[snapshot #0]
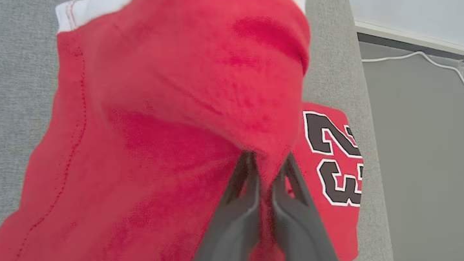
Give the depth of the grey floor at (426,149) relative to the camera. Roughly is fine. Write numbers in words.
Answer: Twenty-seven inches
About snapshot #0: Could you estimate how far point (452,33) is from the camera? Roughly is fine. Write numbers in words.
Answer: Twenty-six inches
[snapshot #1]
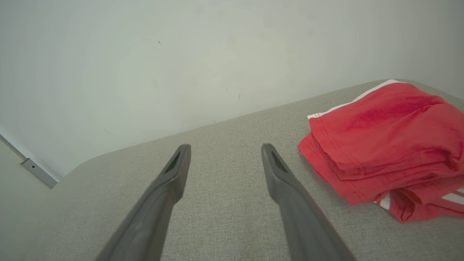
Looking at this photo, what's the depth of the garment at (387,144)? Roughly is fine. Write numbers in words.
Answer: Seven inches
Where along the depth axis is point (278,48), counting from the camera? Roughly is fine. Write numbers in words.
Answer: Twenty-one inches
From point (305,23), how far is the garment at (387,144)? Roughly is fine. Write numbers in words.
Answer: Seventeen inches
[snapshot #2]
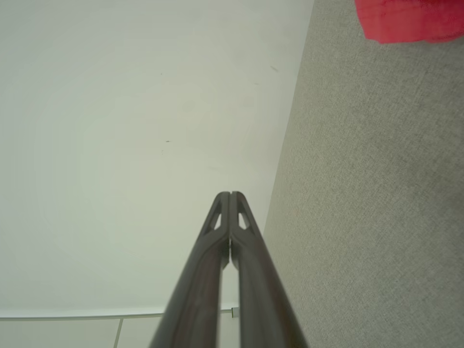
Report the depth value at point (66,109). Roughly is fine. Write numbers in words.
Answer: Twenty-one inches
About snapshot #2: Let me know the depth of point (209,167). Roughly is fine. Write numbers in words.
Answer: Twenty-five inches
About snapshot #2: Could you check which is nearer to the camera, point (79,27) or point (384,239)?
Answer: Point (384,239)
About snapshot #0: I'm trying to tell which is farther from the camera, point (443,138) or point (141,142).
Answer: Point (443,138)
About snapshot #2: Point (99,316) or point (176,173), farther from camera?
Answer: Point (99,316)
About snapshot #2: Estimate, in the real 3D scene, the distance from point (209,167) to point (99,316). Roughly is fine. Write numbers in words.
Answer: Thirty-two inches
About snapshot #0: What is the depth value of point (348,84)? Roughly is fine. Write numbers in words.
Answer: Fourteen inches
